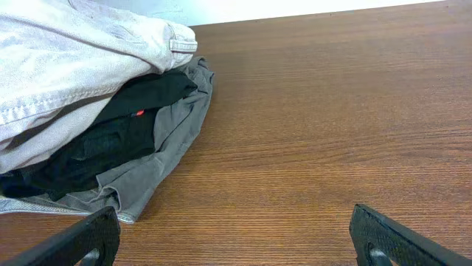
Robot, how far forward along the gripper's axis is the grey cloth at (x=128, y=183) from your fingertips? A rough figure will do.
101 millimeters.
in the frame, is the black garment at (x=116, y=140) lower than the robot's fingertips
No.
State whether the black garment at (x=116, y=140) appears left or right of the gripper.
Left.
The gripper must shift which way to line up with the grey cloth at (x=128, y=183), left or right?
Left.
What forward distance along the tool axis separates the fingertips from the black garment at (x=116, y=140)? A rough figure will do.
128 millimeters.
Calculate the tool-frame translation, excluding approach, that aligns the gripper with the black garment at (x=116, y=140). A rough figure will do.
114 millimeters to the left, 33 millimeters down.
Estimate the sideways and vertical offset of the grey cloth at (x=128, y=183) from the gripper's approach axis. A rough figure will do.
97 millimeters to the left, 62 millimeters down.
